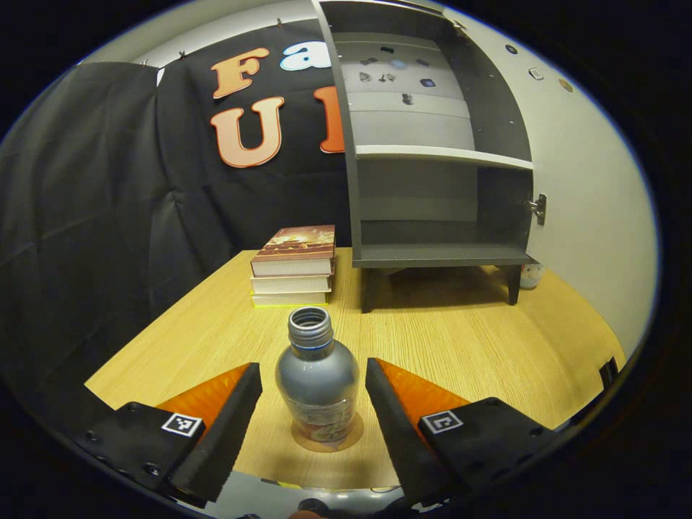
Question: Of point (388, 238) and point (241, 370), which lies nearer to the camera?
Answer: point (241, 370)

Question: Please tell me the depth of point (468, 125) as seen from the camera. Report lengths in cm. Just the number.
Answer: 50.9

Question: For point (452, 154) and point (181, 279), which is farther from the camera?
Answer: point (181, 279)

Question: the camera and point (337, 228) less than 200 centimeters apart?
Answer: yes

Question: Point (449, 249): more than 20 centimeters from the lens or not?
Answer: yes

